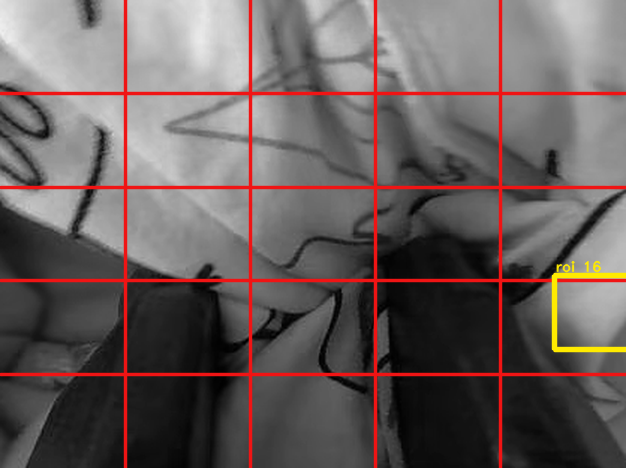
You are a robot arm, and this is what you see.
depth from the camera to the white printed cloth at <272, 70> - 3 in
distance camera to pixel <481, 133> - 3 in
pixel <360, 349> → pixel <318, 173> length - 1 in
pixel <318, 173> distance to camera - 3 in
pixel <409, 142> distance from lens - 3 in
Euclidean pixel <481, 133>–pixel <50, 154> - 2 in
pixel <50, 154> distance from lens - 3 in
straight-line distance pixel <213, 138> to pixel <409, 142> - 1 in
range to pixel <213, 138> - 3 in
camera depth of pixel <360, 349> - 3 in
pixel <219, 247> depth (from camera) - 3 in
